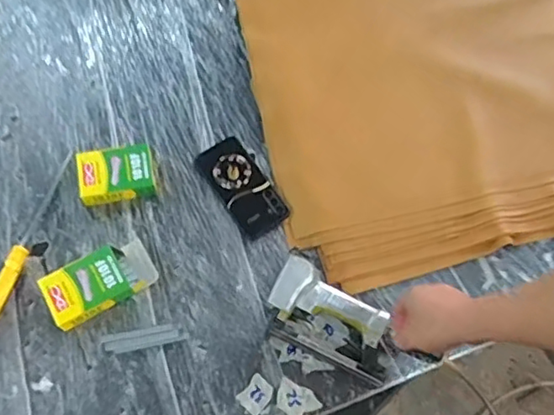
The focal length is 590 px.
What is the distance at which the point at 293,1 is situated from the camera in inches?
41.42

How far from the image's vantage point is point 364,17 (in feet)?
3.47

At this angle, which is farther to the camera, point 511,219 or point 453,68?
point 453,68

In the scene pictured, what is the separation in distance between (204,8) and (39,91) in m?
0.32

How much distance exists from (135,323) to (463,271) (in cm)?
49.4

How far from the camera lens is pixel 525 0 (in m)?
1.12

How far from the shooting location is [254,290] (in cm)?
87.3

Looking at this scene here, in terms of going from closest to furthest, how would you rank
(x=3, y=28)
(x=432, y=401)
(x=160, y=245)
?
(x=160, y=245)
(x=3, y=28)
(x=432, y=401)

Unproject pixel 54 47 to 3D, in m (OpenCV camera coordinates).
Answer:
(-0.378, -0.272, 0.998)

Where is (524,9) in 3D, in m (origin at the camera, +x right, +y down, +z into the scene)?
(0.460, -0.367, 1.092)

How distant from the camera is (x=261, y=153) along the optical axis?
37.32 inches

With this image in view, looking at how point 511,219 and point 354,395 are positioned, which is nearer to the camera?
point 354,395

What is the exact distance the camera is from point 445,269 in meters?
0.90

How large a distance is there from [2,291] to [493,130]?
798 millimetres

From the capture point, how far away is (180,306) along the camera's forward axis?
0.85 metres

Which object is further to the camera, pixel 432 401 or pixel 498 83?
pixel 432 401

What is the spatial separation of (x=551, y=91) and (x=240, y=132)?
545mm

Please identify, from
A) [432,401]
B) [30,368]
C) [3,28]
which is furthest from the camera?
[432,401]

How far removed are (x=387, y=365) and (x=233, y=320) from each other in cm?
22.9

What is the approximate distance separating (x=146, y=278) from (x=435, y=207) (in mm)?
456

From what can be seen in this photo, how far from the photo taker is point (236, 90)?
994 millimetres

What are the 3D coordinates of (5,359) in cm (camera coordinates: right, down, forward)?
(-37.2, 20.8, 80.6)

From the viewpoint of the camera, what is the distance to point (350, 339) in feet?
2.75
